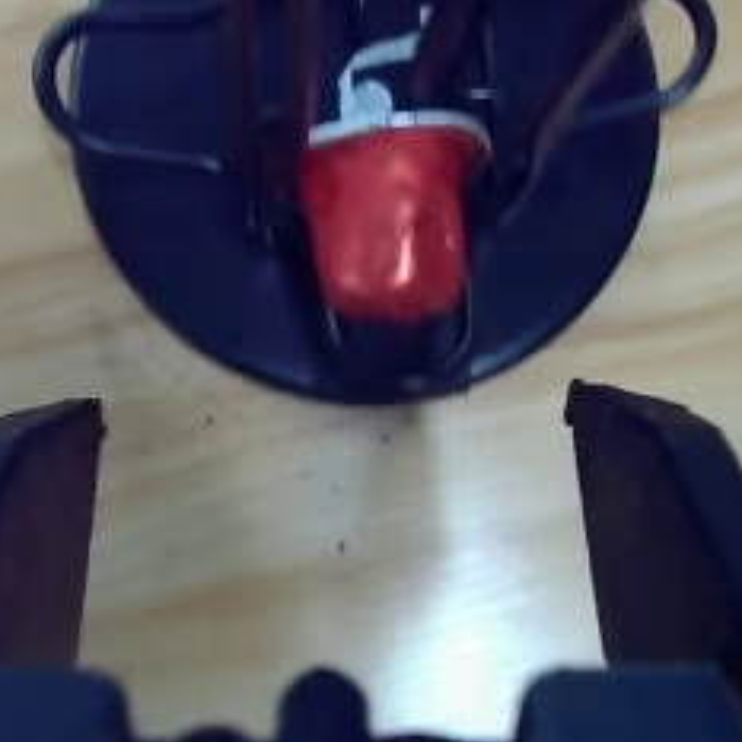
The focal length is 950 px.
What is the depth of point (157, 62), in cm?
17.2
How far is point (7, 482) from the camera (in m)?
0.09
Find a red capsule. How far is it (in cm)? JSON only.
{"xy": [393, 221], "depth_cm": 14.2}
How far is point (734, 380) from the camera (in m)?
0.19
